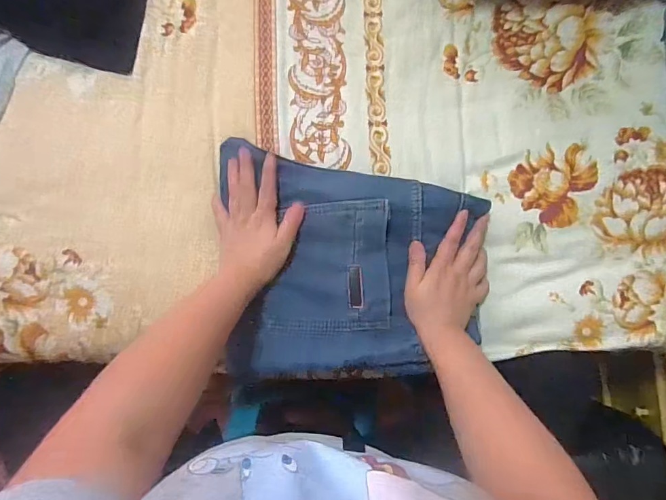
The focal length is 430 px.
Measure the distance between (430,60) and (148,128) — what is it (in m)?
0.38

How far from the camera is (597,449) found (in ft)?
2.07

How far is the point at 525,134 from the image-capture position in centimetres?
55.7

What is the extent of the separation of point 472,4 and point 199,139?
414 mm

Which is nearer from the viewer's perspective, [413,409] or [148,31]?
[148,31]

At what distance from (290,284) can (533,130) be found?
1.219ft

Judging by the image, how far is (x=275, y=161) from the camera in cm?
49.4

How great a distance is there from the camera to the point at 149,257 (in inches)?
20.43

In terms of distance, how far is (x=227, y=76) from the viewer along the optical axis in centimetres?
55.6

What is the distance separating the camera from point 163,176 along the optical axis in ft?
1.75

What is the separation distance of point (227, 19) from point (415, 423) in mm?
710

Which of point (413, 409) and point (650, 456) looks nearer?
point (650, 456)

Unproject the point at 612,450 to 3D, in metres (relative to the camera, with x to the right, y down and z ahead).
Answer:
(0.411, 0.294, 0.628)

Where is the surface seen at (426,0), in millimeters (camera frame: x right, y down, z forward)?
(126, -335, 576)

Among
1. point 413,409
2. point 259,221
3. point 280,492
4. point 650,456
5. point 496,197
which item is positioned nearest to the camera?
point 280,492

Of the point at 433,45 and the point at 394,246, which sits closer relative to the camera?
the point at 394,246

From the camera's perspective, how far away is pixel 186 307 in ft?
1.22

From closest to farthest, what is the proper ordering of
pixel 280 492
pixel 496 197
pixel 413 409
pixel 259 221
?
pixel 280 492, pixel 259 221, pixel 496 197, pixel 413 409

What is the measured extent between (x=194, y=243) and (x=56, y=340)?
196mm

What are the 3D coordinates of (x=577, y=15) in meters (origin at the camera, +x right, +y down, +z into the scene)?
(0.336, -0.321, 0.586)

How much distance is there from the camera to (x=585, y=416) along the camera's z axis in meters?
0.65

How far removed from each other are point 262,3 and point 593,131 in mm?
465

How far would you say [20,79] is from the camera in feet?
1.79
